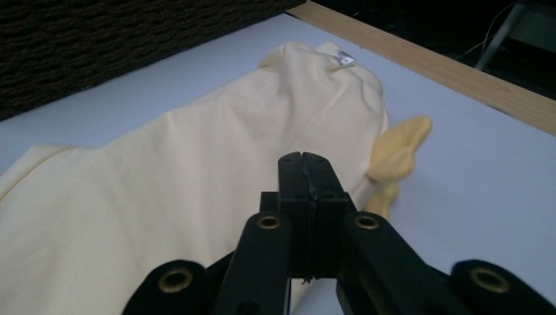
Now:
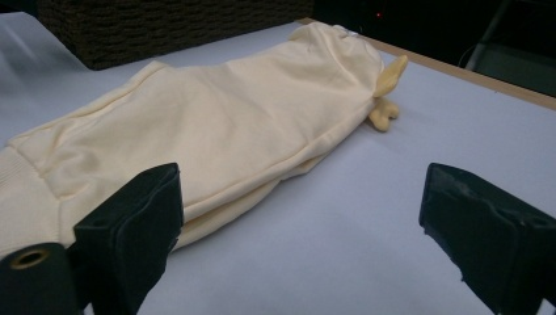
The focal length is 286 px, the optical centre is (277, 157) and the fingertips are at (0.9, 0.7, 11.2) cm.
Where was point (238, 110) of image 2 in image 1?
[153, 243]
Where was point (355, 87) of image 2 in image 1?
[340, 160]
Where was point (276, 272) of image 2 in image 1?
out of view
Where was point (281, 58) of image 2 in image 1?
[241, 103]
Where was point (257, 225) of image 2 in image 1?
out of view
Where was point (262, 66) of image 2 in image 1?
[214, 117]
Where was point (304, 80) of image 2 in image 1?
[270, 142]
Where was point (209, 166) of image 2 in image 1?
out of view
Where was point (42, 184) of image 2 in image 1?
out of view
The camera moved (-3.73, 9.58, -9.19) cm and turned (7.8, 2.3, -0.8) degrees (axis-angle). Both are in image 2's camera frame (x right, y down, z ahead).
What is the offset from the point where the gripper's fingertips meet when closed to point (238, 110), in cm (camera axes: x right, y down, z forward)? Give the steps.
In image 1: (153, 243)
Lens distortion: small
With the camera's turn undone = (153, 243) rotated by (-7.8, -2.3, 0.8) degrees = (130, 288)
Parallax in y = 288 - 110 = 178 px
Pixels from centre = 288 - 157 = 131 px
Depth = (focal length * move down - pixels from centre * move ahead) / parallax = (286 * 9.58 - 131 * (-9.19)) / 178 = (2739.88 - (-1203.89)) / 178 = 3943.77 / 178 = 22.2 cm
Right of the camera = (x - centre x) * depth / focal length = (238 - 277) * 22.2 / 286 = -3.0 cm
Down from the camera = (y - centre y) * depth / focal length = (110 - 157) * 22.2 / 286 = -3.6 cm
From the fingertips = (right, down, depth) - fingertips = (-3.0, -3.6, 22.2) - (0.9, 0.7, 11.2) = (-3.9, -4.3, 11.0) cm
Between the fingers? no
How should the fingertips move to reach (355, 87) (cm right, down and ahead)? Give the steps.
In image 1: (340, 160)
Lens distortion: small
With the camera's turn undone = (340, 160) rotated by (-7.8, -2.3, 0.8) degrees = (328, 200)
Parallax in y = 200 - 87 = 113 px
Pixels from centre = 200 - 157 = 43 px
Depth = (focal length * move down - pixels from centre * move ahead) / parallax = (286 * 9.58 - 43 * (-9.19)) / 113 = (2739.88 - (-395.17)) / 113 = 3135.05 / 113 = 27.7 cm
Right of the camera = (x - centre x) * depth / focal length = (355 - 277) * 27.7 / 286 = 7.6 cm
Down from the camera = (y - centre y) * depth / focal length = (87 - 157) * 27.7 / 286 = -6.8 cm
From the fingertips = (right, down, depth) - fingertips = (7.6, -6.8, 27.7) - (0.9, 0.7, 11.2) = (6.7, -7.5, 16.5) cm
Between the fingers? no
